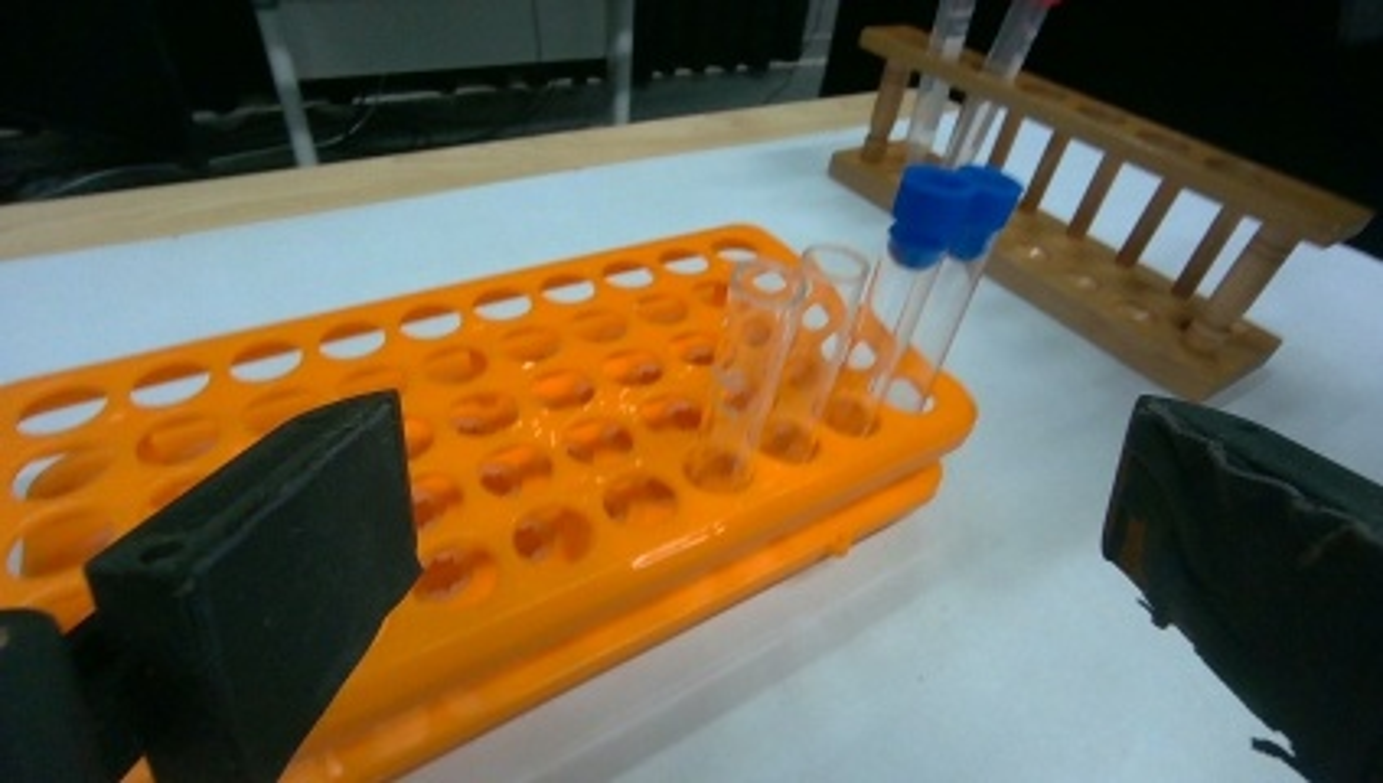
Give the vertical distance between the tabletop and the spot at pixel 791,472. Around 0.048 m
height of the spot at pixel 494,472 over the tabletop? Around 0.045 m
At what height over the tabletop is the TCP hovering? Around 0.101 m
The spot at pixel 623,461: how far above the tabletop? Around 0.048 m
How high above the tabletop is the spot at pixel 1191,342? Around 0.018 m
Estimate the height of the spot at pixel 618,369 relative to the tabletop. Around 0.046 m
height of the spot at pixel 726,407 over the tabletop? Around 0.068 m
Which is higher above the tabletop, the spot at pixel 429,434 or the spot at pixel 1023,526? The spot at pixel 429,434
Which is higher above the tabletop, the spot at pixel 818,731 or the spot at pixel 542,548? The spot at pixel 542,548
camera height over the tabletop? Around 0.181 m
